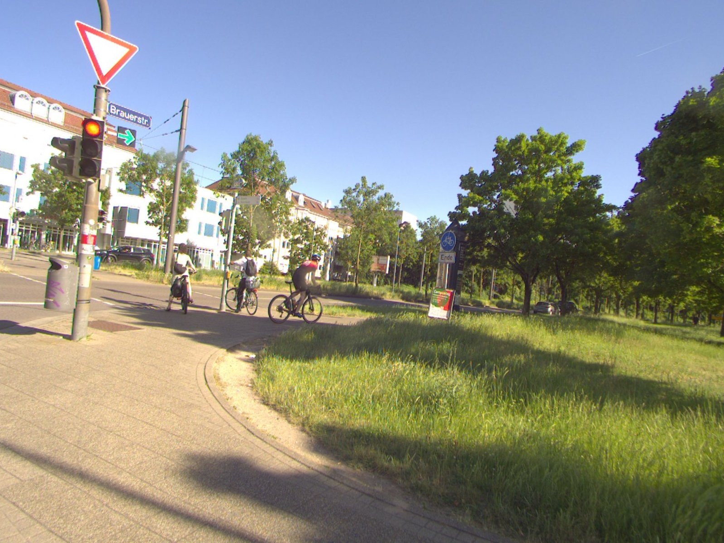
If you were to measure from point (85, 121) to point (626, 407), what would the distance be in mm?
8105

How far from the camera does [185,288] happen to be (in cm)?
1119

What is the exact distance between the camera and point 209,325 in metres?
9.85

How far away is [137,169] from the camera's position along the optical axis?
29.2 m

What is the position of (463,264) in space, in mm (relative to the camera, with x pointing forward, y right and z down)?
(25405, 5770, -402)

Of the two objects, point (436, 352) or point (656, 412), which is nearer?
point (656, 412)

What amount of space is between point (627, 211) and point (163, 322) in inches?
953

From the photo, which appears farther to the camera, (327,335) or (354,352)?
(327,335)

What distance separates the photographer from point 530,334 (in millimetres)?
11968

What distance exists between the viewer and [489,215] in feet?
80.6

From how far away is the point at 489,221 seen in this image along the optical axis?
978 inches

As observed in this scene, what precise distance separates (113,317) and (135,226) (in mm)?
51726

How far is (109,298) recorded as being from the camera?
13.1m

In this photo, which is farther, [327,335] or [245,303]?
[245,303]

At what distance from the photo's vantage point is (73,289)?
6454 millimetres

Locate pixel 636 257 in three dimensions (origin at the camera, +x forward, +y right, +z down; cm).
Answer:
(2558, 1578, -79)

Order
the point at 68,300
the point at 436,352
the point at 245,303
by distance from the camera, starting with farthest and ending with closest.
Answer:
the point at 245,303 → the point at 436,352 → the point at 68,300

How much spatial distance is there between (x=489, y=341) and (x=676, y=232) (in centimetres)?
1073

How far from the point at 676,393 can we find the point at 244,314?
35.0 ft

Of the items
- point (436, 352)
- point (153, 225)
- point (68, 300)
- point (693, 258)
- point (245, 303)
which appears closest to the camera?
point (68, 300)

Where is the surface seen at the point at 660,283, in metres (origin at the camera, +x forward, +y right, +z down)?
(22.23, 14.92, 0.60)

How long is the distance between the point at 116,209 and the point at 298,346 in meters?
44.7

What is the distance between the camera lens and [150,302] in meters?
13.6
